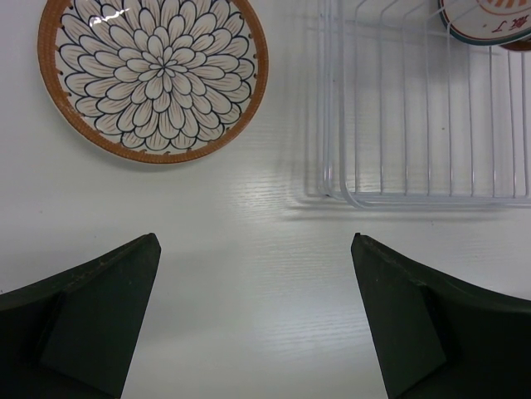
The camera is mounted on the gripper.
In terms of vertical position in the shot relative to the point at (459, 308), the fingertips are further up.
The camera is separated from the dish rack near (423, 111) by 39.4 cm.
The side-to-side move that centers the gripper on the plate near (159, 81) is 10.0 cm to the left.
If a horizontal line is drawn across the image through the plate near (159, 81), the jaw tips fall below it.
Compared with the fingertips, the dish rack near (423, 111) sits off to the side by 19.8 cm to the right.
